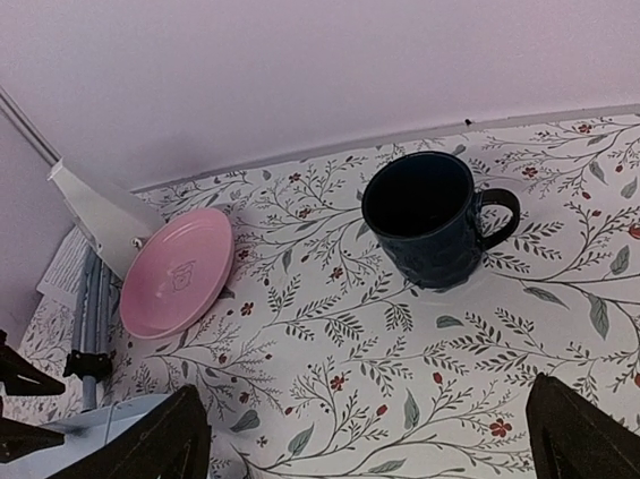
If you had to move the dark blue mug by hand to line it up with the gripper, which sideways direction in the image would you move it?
Left.
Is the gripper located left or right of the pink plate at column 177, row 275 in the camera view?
Right.
